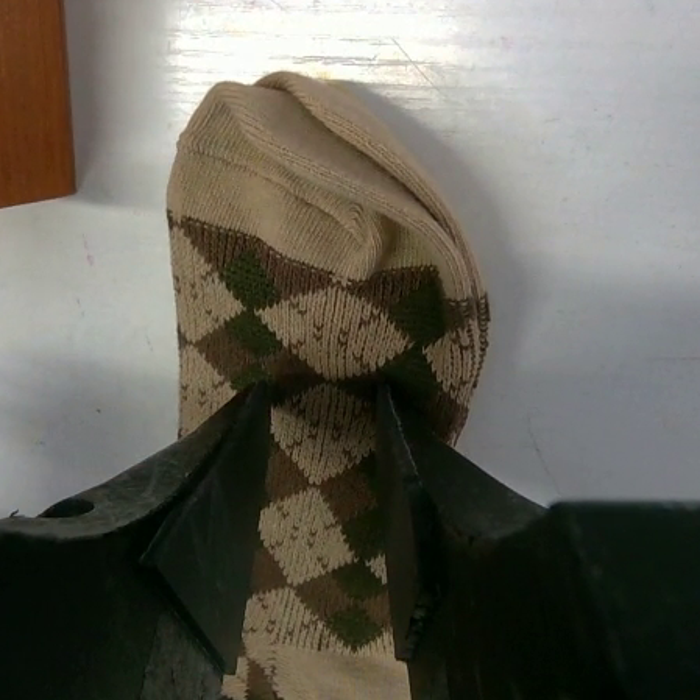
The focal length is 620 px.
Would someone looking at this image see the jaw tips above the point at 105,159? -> No.
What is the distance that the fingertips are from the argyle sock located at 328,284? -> That's about 30 mm.
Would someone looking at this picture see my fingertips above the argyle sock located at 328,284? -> No.
